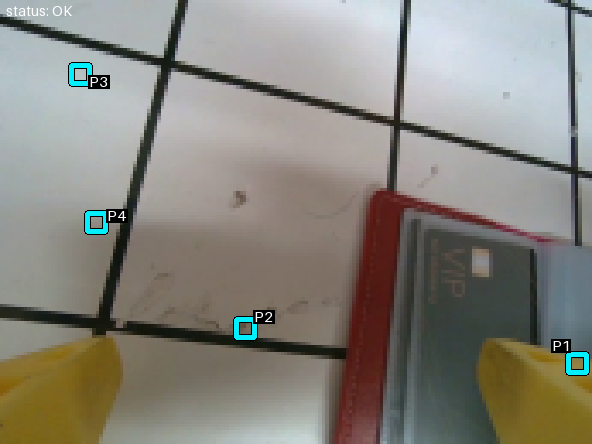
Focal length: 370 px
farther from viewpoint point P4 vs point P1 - Point P4
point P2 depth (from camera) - 5.2 inches
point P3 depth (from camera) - 5.3 inches
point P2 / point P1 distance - 3.7 inches
